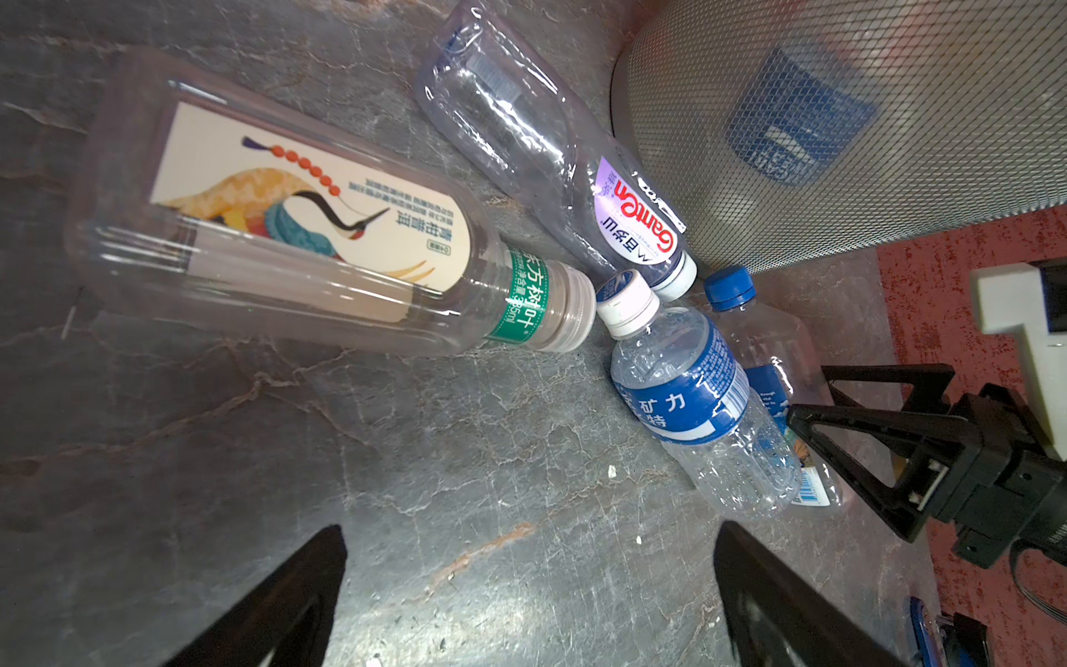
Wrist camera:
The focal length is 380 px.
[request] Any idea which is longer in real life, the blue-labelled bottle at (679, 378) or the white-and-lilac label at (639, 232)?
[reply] blue-labelled bottle
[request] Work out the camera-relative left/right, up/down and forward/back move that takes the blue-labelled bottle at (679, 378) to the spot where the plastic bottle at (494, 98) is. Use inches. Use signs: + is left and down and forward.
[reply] 3.7, -4.7, -1.2
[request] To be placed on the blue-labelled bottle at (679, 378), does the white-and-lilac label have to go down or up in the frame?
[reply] down
